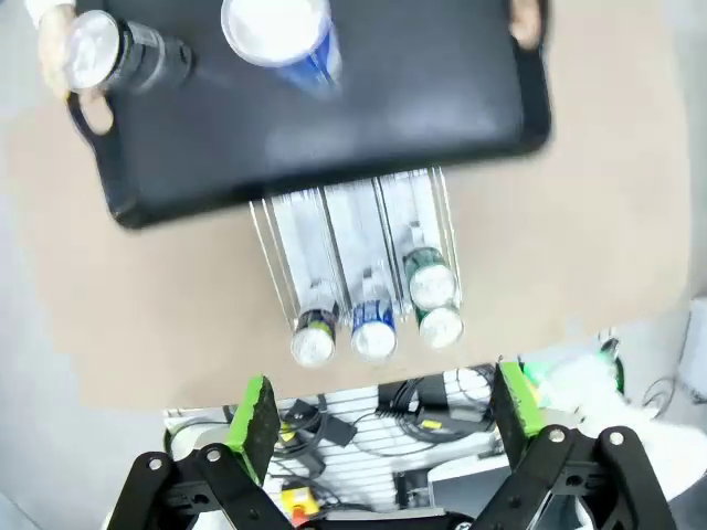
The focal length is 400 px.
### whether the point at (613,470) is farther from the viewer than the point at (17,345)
Nope

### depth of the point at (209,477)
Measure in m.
Around 0.087 metres

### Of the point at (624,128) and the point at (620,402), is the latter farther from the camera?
Yep

